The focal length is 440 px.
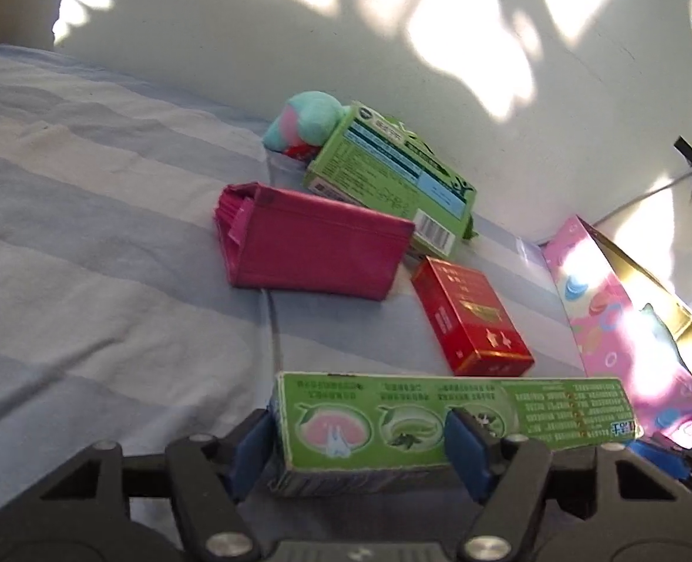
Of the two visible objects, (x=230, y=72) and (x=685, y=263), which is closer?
(x=230, y=72)

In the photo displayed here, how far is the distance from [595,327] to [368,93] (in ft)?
1.03

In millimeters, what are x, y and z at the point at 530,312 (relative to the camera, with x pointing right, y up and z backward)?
(164, -26, -366)

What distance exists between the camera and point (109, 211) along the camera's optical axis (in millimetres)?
212

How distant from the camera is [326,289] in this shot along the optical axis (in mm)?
239

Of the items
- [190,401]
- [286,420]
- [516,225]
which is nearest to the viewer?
[286,420]

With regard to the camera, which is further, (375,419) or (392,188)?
(392,188)

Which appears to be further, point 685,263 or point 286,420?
point 685,263

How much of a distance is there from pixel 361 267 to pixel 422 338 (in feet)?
0.19

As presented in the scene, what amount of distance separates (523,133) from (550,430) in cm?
38.7

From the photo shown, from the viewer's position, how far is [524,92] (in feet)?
1.37

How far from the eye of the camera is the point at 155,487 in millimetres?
87

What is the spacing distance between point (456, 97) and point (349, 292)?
0.29 meters

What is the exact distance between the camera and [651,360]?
0.900 ft

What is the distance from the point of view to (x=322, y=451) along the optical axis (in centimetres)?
12.4

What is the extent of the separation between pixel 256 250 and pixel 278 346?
47 mm

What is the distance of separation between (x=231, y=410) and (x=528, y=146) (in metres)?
0.44

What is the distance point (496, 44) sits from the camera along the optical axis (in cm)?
38.2

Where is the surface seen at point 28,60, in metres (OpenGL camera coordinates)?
(-0.314, 0.228, -0.308)

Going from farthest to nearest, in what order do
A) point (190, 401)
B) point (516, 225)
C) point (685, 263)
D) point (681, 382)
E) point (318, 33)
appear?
point (685, 263) > point (516, 225) > point (318, 33) > point (681, 382) > point (190, 401)

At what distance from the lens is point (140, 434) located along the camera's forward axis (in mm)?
136

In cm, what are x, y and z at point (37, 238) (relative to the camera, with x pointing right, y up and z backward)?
(-15.0, 2.4, -17.5)

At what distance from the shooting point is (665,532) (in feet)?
0.16
